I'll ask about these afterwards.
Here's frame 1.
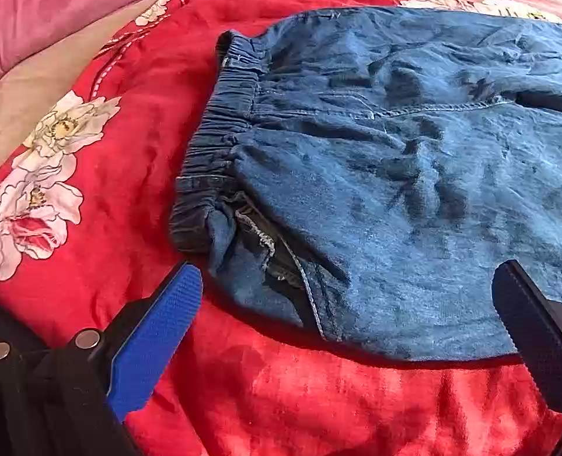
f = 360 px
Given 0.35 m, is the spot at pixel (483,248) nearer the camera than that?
yes
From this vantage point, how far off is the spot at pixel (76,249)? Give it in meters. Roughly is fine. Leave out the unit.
0.21
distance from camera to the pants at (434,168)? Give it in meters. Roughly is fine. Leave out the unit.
0.20
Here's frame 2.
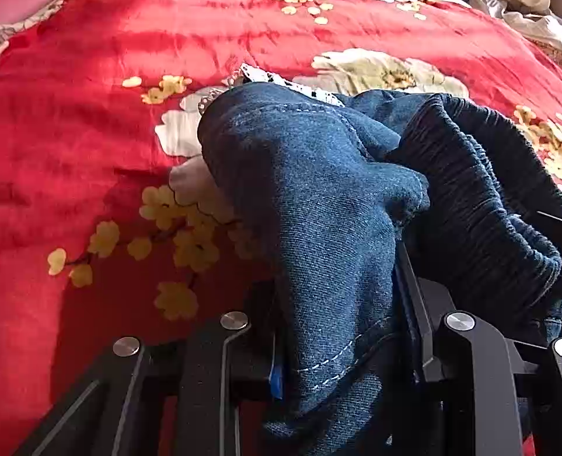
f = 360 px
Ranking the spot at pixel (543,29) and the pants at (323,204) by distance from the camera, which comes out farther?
spot at pixel (543,29)
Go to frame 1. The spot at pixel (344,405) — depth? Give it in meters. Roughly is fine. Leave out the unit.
0.16
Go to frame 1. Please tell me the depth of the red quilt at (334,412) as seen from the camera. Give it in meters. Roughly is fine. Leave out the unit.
0.16
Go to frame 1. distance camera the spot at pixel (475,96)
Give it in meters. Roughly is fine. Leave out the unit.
0.24
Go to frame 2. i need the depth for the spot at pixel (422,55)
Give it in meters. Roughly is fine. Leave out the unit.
0.35
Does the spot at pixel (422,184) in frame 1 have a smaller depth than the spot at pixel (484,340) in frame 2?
no
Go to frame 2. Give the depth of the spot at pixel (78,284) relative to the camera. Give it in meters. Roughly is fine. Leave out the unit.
0.17
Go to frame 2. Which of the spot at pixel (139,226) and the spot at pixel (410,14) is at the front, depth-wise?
spot at pixel (139,226)
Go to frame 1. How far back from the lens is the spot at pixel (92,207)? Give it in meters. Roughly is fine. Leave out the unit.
0.22
